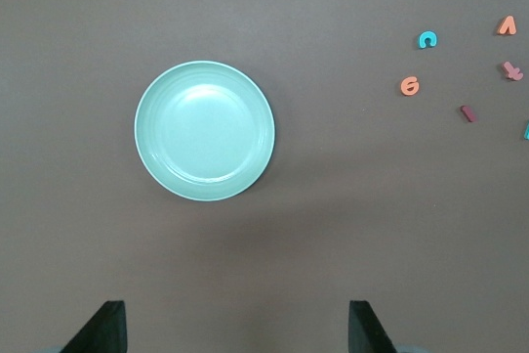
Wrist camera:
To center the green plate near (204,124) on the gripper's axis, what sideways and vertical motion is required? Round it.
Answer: 7 cm left; 9 cm up
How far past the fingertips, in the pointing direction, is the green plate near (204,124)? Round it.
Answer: 39 cm
